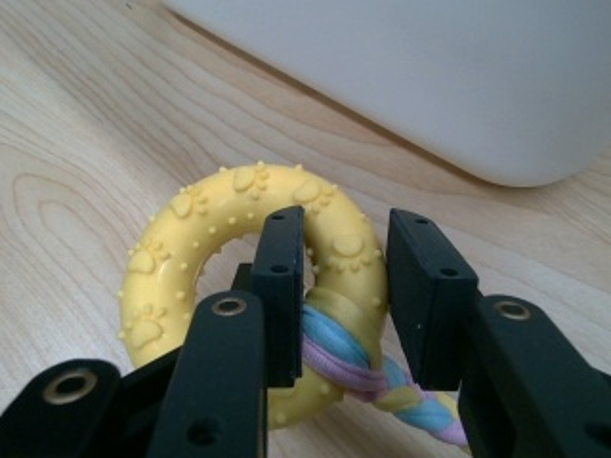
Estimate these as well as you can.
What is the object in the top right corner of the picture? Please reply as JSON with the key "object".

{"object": "smooth white container-like item with a rounded corner"}

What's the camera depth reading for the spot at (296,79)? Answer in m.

The camera is 0.19 meters from the spot at (296,79).

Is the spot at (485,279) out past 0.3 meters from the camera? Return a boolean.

false

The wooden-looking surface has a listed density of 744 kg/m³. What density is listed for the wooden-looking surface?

The listed density of the wooden-looking surface is 744 kg/m³.

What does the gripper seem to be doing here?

Picking up a ring-shaped toy.

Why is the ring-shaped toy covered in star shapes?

They're paw prints, not stars.

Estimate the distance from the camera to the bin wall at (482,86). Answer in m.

It's 0.13 meters away.

